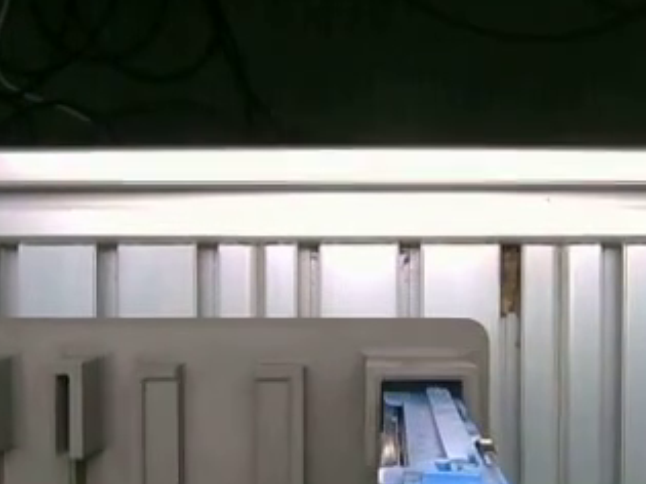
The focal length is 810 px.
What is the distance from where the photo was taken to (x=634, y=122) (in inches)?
44.71

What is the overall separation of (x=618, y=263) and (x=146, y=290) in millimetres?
186

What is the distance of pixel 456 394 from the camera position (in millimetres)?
277

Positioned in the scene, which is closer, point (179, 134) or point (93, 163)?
point (93, 163)

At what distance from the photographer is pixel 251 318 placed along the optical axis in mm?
313

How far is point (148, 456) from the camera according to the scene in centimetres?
30.6

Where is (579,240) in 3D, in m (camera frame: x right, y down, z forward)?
(0.101, 0.000, 0.315)

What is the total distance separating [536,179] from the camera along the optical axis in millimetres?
316

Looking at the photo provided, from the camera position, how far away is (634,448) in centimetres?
30.8

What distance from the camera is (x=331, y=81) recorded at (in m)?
1.170

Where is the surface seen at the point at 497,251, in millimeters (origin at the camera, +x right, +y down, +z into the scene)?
(69, 4, 317)

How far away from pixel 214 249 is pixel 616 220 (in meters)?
0.159

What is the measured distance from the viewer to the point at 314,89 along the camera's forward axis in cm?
117.2

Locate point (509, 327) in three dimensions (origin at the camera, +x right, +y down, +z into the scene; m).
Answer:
(0.075, 0.034, 0.319)

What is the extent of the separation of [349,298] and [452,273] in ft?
0.136

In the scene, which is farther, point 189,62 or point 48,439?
point 189,62

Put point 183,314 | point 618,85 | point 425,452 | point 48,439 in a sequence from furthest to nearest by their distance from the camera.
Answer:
point 618,85 > point 183,314 > point 48,439 > point 425,452

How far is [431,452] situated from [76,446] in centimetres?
16.4

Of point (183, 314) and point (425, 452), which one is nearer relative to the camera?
point (425, 452)

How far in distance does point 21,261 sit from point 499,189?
7.50 inches

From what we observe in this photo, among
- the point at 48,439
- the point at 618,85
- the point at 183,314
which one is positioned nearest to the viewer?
the point at 48,439

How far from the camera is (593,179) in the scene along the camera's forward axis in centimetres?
31.4

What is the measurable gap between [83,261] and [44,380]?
1.94 inches
